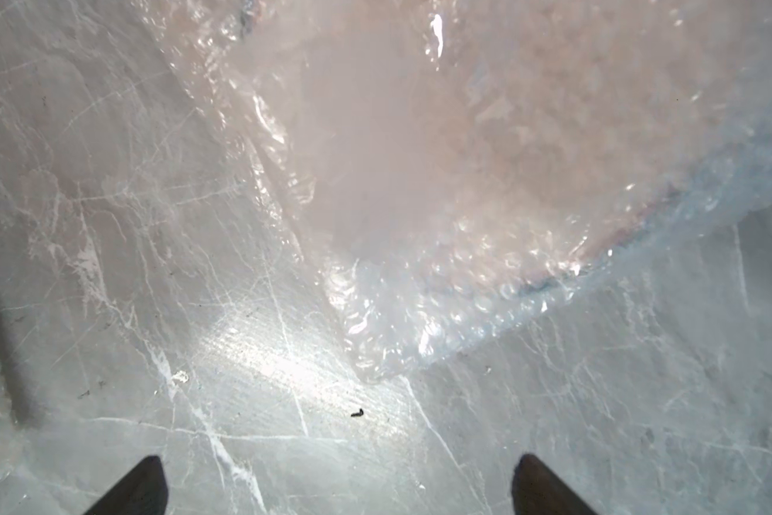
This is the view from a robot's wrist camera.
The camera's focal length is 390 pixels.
For a student exercise: find the displacement, in the gripper frame, from the fingertips to the bubble wrap sheet @ 626,54. Answer in a sentence.
Answer: Seen from the gripper's frame, the fingertips reach the bubble wrap sheet @ 626,54 by moving 114 millimetres to the right, 84 millimetres up and 113 millimetres forward.
